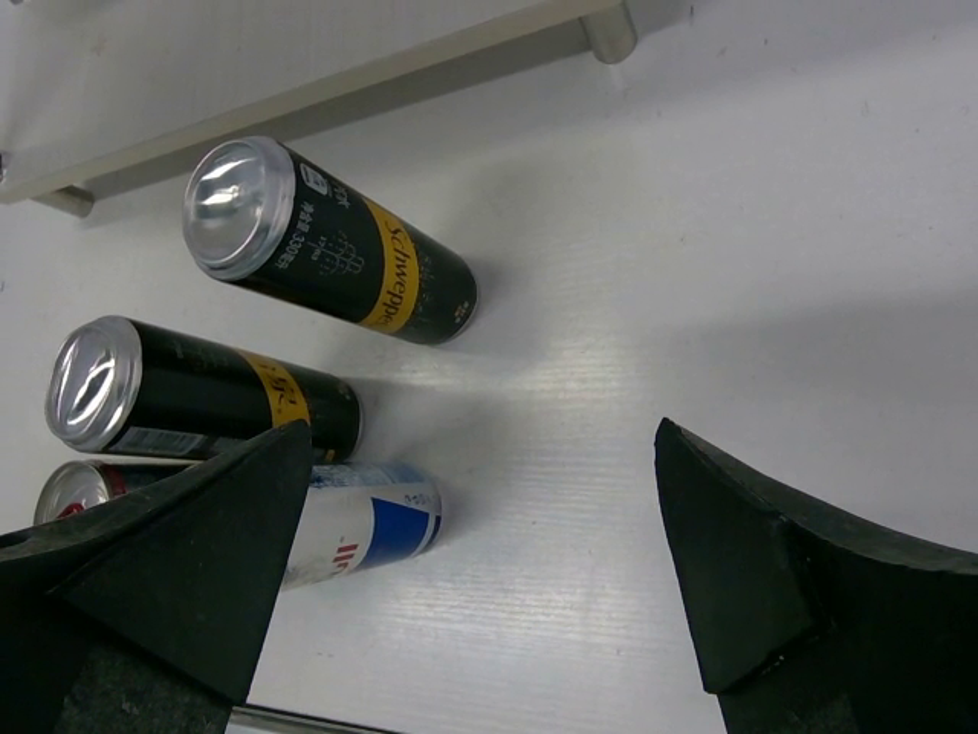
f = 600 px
- Left or right: where is the dark slim can at x=277, y=228 relative to the jaws?
- Left.
- Is the dark slim can at x=277, y=228 still farther away than 7 cm along the line the tool tip is pointing? Answer yes or no.
- Yes.
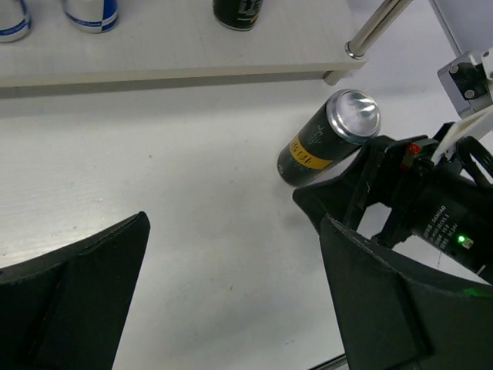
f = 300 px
- Left or right: where is the dark slim can at x=347, y=121 relative to the jaws?
- Right.
- Is the dark slim can at x=347, y=121 still farther away than 7 cm along the line the tool tip is pointing? Answer yes or no.
- Yes.
